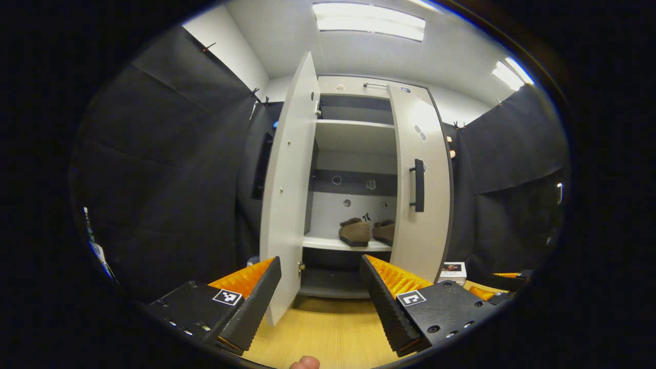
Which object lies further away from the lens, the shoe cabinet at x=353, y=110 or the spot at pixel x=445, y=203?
The shoe cabinet at x=353, y=110

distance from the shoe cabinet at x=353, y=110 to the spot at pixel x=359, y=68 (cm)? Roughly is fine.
About 163 centimetres

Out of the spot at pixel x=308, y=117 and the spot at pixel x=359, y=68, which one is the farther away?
The spot at pixel x=359, y=68

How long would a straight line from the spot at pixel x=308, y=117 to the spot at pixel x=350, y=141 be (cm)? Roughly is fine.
About 30 centimetres

